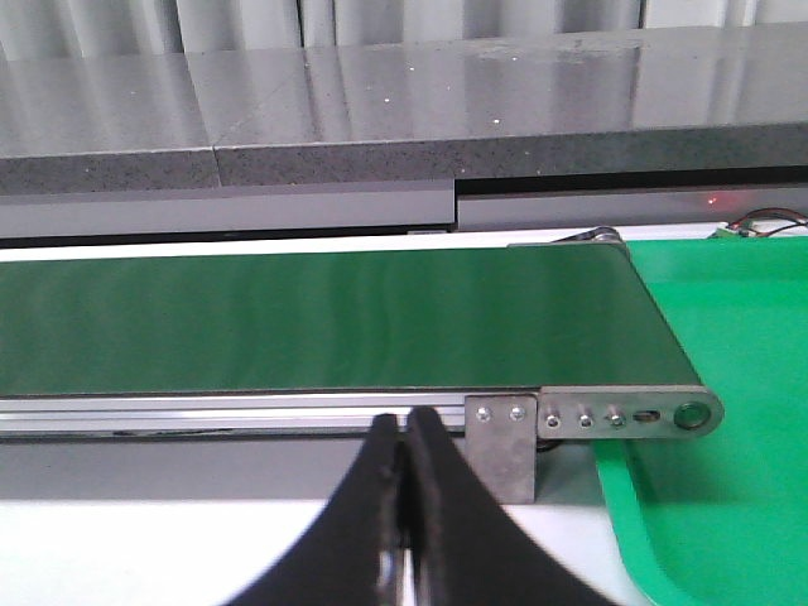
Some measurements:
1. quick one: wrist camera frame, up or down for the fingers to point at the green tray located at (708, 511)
Shift down.
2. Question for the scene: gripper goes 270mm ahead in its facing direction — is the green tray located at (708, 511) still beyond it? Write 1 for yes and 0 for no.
0
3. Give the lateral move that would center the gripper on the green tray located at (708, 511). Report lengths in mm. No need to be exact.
145mm to the right.
